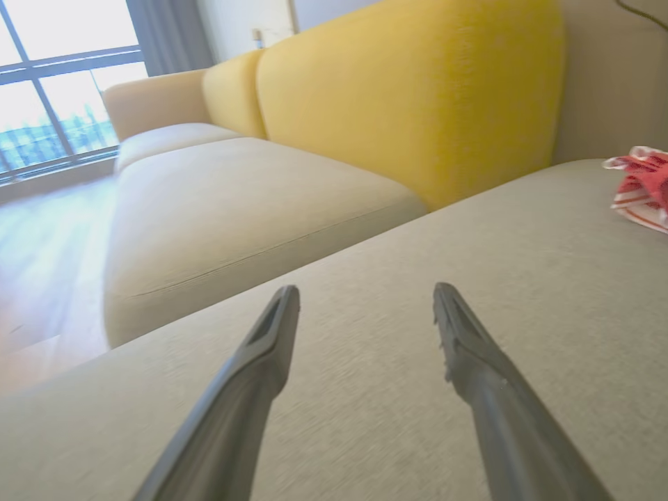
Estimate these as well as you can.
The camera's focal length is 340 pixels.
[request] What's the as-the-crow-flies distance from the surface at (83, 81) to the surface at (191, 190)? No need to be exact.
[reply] 123 inches
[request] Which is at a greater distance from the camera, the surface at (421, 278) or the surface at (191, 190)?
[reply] The surface at (191, 190)
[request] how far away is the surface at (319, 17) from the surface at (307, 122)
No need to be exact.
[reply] 27 inches
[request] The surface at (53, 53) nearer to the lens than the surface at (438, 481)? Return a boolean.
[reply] False
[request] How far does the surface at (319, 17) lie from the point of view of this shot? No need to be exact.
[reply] 56 inches
